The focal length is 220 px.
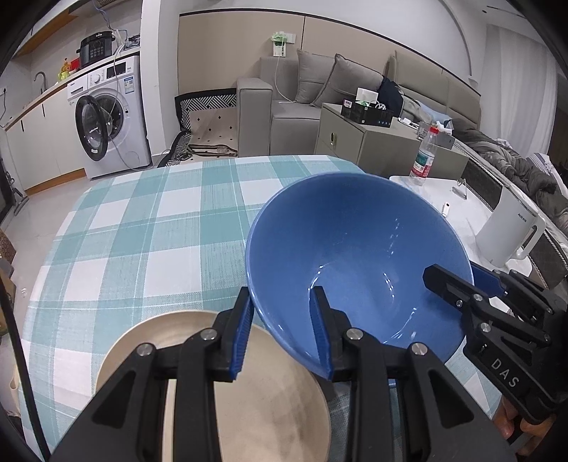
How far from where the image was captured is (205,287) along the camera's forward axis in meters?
0.238

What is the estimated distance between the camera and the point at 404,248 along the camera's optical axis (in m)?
0.179

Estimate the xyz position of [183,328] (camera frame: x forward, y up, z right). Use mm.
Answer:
(175, -86, -92)

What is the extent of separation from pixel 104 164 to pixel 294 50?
1747 mm

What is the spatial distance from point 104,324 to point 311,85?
1.768 m

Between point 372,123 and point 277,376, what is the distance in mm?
828

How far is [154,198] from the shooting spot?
349 millimetres

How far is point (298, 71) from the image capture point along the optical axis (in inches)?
54.41

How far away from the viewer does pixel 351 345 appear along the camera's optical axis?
7.0cm

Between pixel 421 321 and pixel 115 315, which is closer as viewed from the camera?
pixel 421 321

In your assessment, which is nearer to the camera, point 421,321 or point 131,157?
point 421,321

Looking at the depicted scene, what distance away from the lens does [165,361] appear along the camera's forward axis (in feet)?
0.207

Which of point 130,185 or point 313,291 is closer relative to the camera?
point 313,291

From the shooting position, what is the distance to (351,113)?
0.688 metres

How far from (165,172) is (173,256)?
25.0 centimetres

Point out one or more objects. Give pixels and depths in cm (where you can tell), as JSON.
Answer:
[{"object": "blue bowl", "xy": [355, 249], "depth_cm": 20.0}, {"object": "teal checked cloth", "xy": [159, 231], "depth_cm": 29.3}, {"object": "beige plate", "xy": [269, 402], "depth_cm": 14.2}, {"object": "white kettle", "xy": [507, 231]}]

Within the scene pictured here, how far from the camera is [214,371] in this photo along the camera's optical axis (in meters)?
0.063

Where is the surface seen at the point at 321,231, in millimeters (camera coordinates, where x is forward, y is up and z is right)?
(190, 4, 34)
